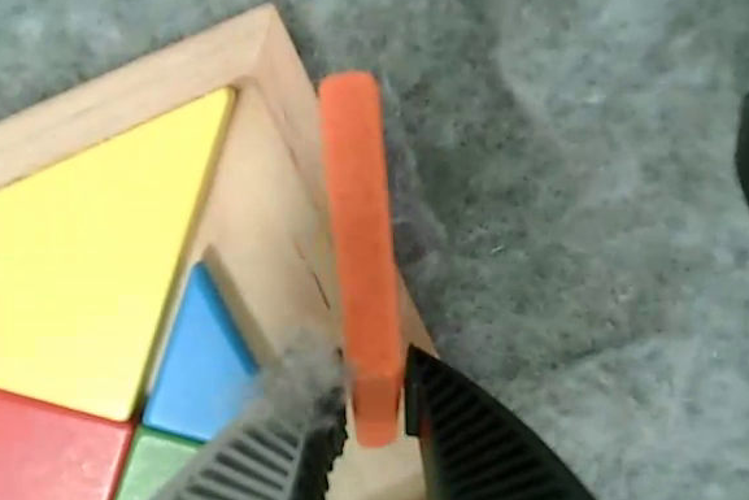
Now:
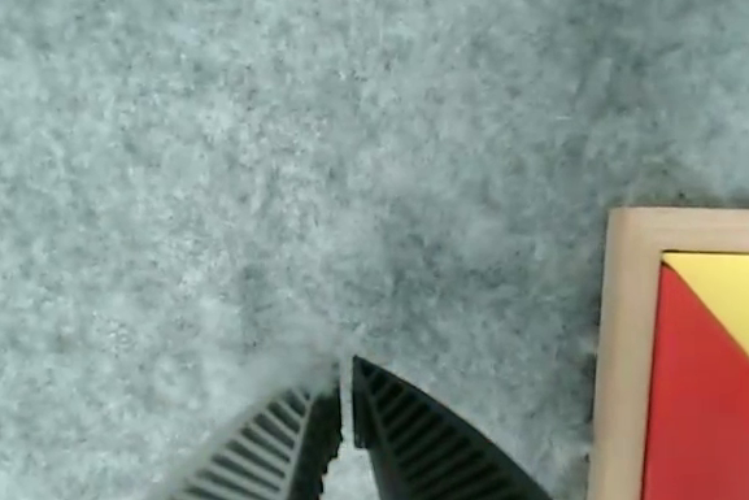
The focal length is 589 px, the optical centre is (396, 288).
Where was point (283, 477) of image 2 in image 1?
on the gripper
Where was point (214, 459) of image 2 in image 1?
on the gripper
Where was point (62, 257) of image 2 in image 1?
out of view
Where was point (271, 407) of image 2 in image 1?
on the gripper
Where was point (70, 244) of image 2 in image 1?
out of view
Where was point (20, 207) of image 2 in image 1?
out of view
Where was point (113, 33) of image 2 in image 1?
out of view
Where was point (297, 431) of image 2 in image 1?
on the gripper
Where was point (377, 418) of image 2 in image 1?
on the gripper
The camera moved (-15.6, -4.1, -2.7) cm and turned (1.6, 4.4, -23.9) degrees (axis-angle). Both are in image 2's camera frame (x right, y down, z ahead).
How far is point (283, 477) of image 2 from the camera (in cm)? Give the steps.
Same point in image 1: it moves with the camera, so can't triangulate
Depth: about 9.1 cm
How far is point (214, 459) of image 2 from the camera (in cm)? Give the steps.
Same point in image 1: it moves with the camera, so can't triangulate
Depth: about 9.3 cm
